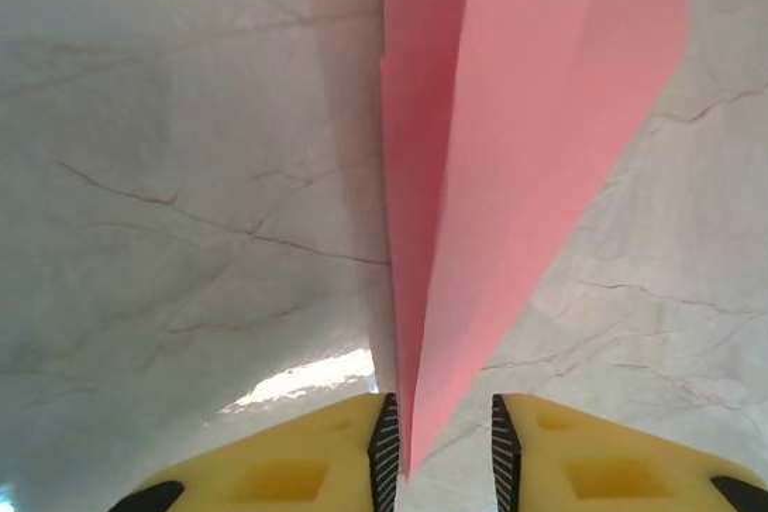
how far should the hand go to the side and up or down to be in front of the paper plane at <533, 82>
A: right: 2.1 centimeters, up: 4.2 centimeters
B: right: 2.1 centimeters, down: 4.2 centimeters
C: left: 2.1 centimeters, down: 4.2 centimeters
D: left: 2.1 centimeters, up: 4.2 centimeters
A
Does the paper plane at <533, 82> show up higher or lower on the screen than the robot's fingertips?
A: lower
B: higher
B
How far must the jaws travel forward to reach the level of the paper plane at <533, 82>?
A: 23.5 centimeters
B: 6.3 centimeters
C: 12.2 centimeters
B
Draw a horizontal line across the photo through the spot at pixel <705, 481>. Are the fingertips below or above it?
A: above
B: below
A
